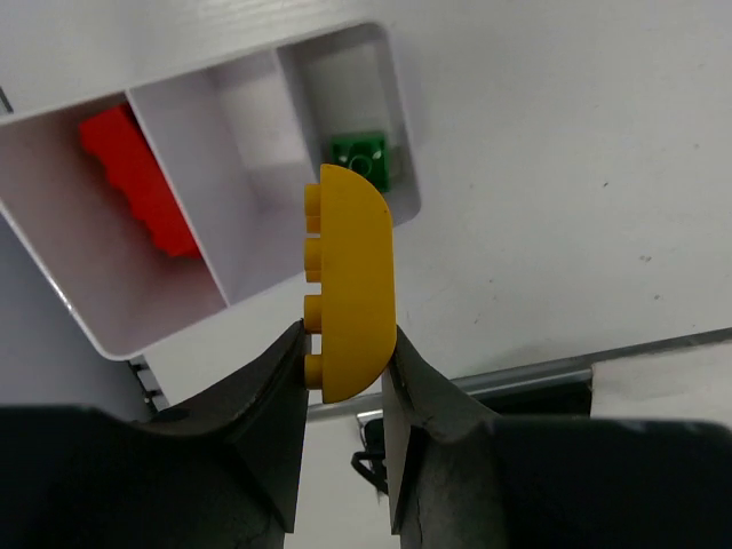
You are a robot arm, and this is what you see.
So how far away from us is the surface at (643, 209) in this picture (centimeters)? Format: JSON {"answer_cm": 31}
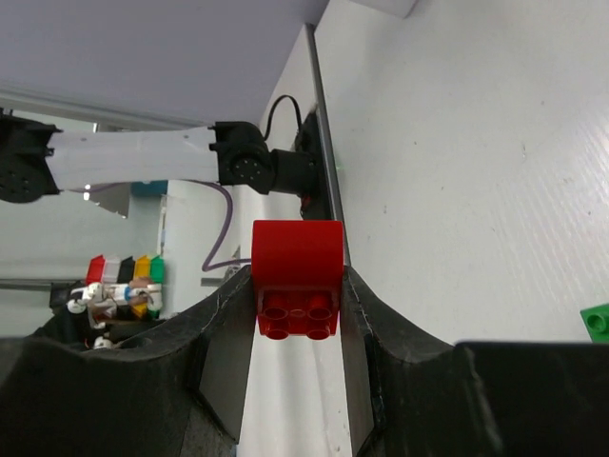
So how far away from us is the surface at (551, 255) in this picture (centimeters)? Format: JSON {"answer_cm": 22}
